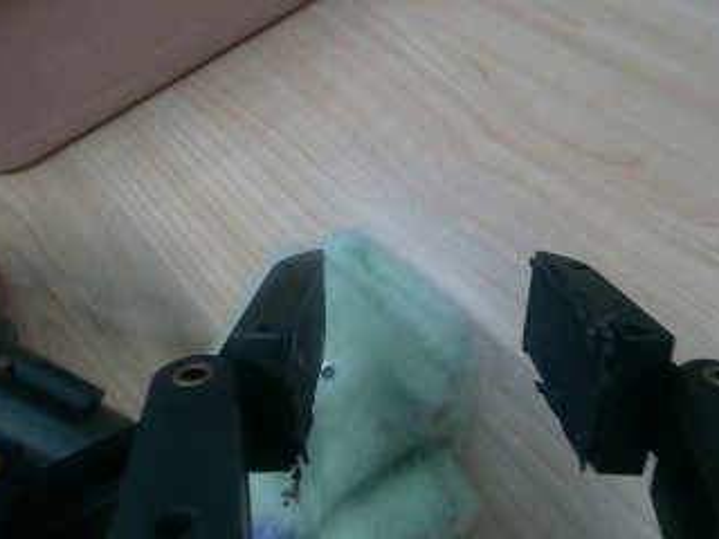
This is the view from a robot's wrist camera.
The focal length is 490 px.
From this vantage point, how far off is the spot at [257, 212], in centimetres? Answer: I'd say 21.3 centimetres.
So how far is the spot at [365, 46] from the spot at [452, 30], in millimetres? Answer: Roughly 47 millimetres in a straight line.
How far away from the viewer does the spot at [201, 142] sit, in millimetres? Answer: About 239 millimetres from the camera.
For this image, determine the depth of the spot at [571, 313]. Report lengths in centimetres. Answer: The spot at [571, 313] sits about 8.1 centimetres away.
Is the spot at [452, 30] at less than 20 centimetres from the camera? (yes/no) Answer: no
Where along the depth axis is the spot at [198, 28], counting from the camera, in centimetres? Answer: Looks like 24.9 centimetres.
